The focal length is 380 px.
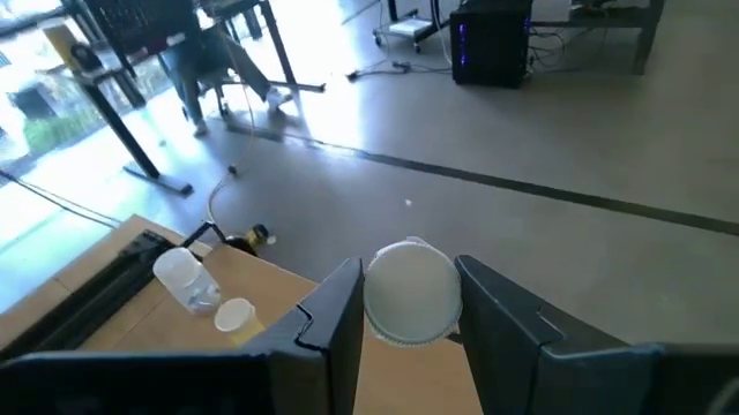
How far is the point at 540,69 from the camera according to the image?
2.702 meters

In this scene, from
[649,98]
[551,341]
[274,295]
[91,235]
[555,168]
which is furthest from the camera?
[649,98]

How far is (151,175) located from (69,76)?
729 millimetres

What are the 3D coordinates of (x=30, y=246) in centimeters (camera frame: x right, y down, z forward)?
(-193.5, 21.2, 206.9)

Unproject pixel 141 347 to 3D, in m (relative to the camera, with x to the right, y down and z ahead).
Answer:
(-0.316, 0.188, 0.498)

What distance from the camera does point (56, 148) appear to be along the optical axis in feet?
9.073

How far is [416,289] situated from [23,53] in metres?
3.463

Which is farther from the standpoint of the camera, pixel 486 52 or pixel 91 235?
pixel 486 52

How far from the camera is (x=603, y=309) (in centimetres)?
130.6

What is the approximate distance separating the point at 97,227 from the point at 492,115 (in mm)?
2425

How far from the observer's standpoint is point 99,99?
1.933m

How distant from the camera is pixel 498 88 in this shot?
8.570ft

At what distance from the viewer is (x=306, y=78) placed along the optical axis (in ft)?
10.687

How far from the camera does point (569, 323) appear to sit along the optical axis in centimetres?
6.7

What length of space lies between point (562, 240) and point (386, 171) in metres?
0.974

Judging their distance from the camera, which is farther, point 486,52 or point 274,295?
point 486,52

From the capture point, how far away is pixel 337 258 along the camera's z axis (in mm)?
1688
